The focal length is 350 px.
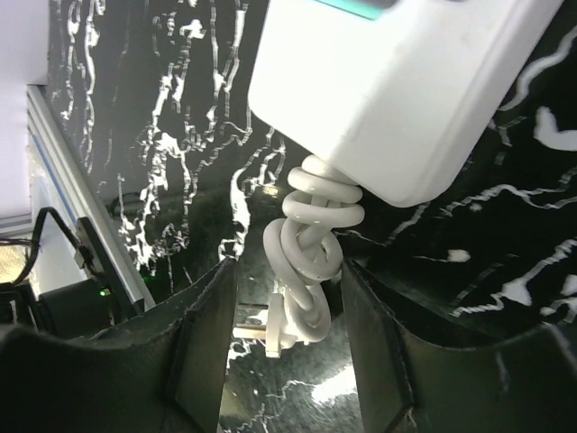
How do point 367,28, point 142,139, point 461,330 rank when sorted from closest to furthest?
point 461,330, point 367,28, point 142,139

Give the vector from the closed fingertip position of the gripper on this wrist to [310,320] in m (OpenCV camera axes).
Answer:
(0.010, 0.024, 0.004)

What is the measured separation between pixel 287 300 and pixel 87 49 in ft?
0.980

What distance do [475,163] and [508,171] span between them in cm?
1.0

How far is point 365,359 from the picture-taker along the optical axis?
10.5 centimetres

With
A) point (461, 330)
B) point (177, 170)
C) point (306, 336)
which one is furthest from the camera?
point (177, 170)

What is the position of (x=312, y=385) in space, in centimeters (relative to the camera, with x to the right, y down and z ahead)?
(1.1, 9.2, 19.6)

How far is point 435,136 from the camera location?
0.306 ft

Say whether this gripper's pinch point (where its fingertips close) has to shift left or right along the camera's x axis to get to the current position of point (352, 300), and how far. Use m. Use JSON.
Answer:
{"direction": "right", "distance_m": 0.023}

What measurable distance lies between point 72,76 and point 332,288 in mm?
341

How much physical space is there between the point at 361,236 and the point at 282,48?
0.080 m

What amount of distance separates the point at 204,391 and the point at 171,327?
2.9cm

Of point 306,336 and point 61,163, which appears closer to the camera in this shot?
point 306,336

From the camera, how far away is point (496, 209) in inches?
4.45

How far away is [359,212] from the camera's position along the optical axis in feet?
0.428

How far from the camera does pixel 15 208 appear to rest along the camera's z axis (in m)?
0.617

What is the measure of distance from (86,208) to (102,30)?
0.208 meters

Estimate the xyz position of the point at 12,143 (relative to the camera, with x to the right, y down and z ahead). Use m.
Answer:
(-0.416, -0.114, 0.518)

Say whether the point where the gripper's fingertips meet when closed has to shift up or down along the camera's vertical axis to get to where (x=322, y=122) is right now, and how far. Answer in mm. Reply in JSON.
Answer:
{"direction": "up", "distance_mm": 51}

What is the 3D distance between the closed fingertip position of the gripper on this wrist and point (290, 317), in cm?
2.3

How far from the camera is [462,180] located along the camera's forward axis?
11.8 centimetres

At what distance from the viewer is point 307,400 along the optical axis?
0.662ft

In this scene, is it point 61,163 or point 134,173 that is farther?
point 61,163

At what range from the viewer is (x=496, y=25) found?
0.078m

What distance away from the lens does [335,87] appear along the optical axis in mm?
108

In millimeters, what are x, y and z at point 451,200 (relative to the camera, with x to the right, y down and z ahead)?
(55, -7, 122)

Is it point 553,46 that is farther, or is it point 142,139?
point 142,139
